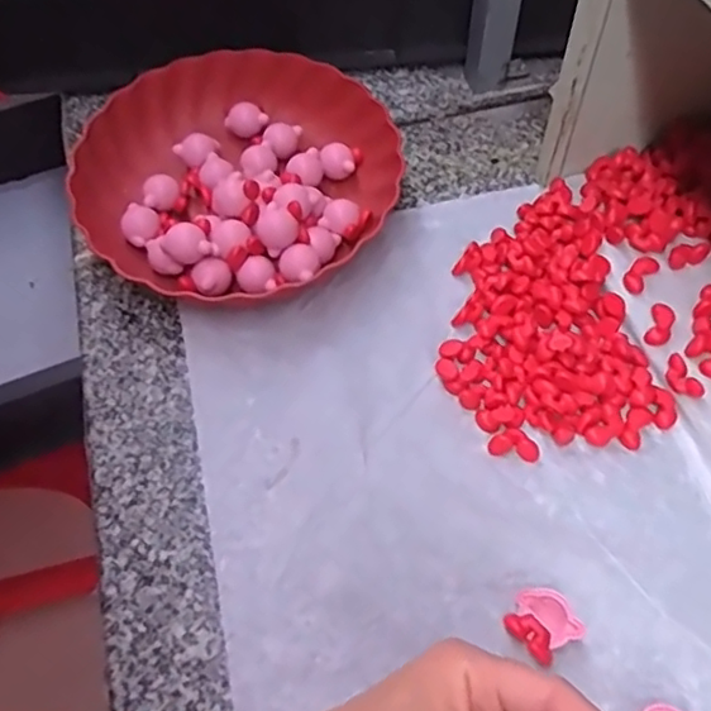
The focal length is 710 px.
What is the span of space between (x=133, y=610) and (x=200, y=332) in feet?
0.616

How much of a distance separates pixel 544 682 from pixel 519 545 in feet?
0.592

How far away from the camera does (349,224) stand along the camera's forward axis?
1.776 ft

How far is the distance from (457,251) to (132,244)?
24.8cm

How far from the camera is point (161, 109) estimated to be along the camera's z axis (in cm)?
60.5

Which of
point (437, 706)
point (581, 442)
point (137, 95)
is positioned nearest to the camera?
point (437, 706)

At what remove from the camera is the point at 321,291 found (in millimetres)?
531

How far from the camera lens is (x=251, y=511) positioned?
17.70 inches

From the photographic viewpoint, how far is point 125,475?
46.2 cm

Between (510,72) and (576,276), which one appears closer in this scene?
(576,276)

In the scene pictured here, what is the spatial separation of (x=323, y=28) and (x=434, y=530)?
1.522 feet

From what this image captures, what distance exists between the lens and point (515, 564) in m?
0.429

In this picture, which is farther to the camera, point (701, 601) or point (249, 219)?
point (249, 219)

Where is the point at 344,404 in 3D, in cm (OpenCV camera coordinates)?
(-0.7, 3.2, 48.1)

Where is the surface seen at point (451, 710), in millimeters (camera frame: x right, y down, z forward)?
(33, 121, 253)

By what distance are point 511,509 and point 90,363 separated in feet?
0.985

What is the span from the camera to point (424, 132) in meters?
0.626

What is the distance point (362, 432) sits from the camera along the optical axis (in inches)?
18.56

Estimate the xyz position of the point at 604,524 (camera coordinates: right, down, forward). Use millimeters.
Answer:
(151, 102, 438)

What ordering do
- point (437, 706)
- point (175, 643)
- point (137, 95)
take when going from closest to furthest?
point (437, 706) → point (175, 643) → point (137, 95)

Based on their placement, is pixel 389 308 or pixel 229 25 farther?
pixel 229 25

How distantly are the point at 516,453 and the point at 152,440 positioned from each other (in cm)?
23.7

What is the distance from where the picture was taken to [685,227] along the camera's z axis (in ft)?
1.729
